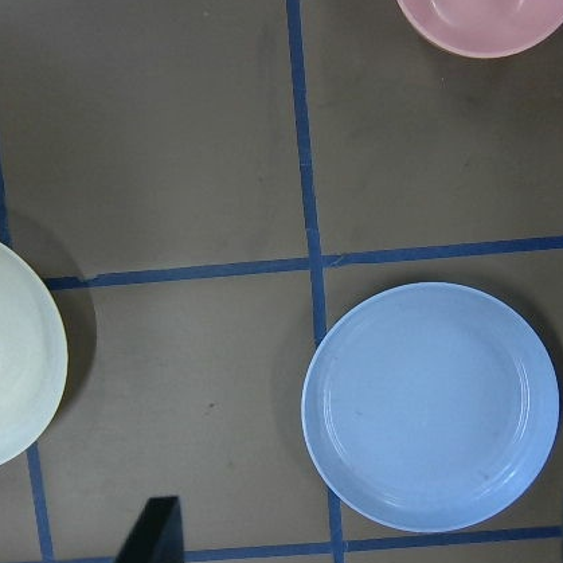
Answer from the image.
Would the light blue plate @ 431,393 be cut away before the middle if you cropped the photo bit by bit from its left side?
[1] yes
[2] no
Answer: 2
Which vertical line of a 3x3 composition grid lies farther from the light blue plate @ 431,393: left or right?
[1] right
[2] left
Answer: 2
